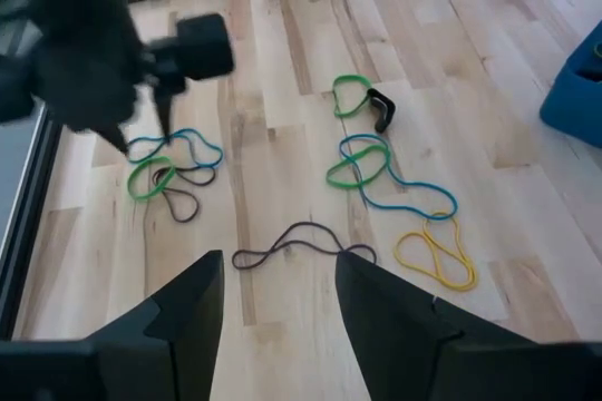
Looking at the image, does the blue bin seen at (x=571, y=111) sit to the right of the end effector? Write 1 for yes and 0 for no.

1

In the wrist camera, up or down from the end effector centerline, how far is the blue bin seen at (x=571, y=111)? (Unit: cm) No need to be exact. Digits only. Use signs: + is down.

-2

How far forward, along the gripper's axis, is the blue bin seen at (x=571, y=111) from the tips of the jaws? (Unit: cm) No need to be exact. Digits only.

25

